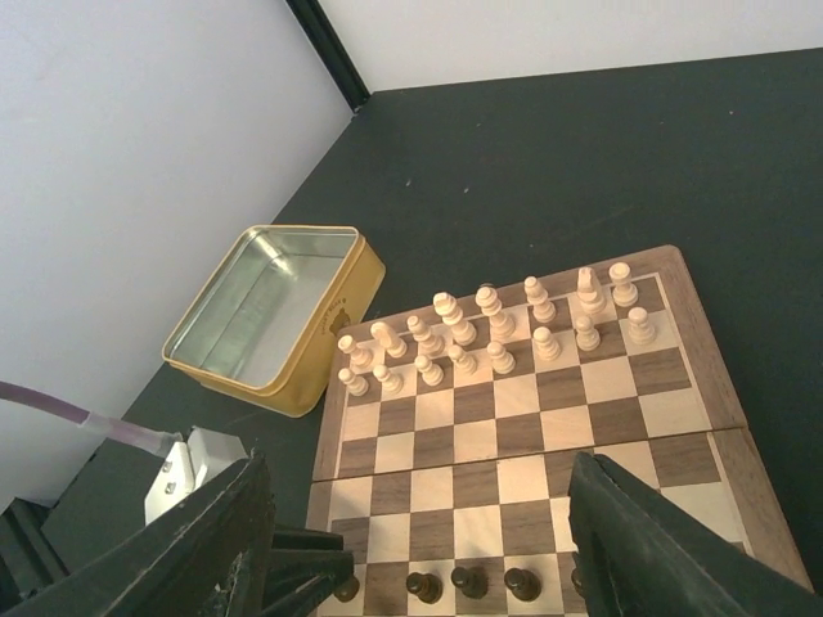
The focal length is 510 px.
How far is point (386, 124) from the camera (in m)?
0.708
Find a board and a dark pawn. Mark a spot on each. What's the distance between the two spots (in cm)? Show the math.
Board: pixel (432, 474), depth ~ 34.1 cm
Dark pawn: pixel (425, 585), depth ~ 28.3 cm
Gap across the image ~ 4.5 cm
Depth gap = 34.1 - 28.3 = 5.8 cm
Distance = sqrt(gap across the image**2 + depth gap**2) = sqrt(4.5**2 + 5.8**2) = 7.3 cm
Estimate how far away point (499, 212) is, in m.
0.498
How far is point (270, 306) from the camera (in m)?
0.592
